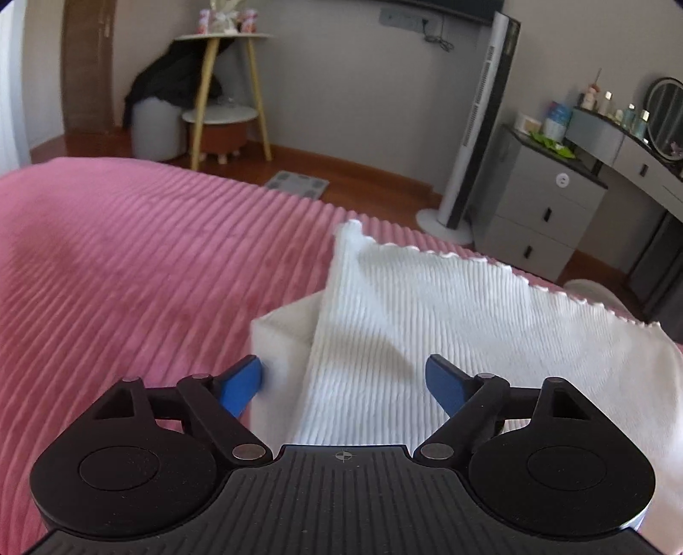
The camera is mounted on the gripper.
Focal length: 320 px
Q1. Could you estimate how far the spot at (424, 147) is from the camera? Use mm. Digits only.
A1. 1422

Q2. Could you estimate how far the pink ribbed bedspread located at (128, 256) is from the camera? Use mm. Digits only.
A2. 197

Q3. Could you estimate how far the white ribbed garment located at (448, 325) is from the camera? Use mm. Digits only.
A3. 200

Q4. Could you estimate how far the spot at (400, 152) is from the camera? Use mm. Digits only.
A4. 1475

